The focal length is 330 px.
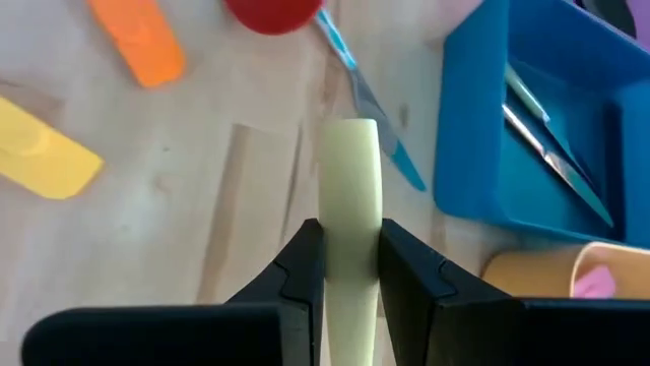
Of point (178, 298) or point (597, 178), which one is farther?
point (597, 178)

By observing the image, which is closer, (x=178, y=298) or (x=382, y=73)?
(x=178, y=298)

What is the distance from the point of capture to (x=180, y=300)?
185mm

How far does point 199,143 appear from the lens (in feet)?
0.656

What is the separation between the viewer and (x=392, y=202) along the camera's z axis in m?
0.250

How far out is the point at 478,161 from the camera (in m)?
0.221

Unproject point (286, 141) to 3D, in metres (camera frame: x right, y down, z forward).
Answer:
(-0.025, -0.026, 0.222)

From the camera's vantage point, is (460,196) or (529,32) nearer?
(460,196)

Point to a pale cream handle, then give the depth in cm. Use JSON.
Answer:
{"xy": [350, 194], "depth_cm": 9.7}

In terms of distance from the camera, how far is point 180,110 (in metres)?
0.198

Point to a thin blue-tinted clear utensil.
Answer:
(369,102)

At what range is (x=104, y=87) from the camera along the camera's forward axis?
0.183 metres

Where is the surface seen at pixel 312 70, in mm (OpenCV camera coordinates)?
(-8, -79, 237)

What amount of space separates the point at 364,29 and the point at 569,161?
25.5 cm

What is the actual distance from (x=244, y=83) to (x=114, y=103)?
76 mm

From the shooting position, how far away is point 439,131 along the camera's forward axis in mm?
273

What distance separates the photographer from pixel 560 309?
3.7 centimetres

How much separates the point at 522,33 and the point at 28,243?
1.224 ft

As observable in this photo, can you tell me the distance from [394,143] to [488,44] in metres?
0.096
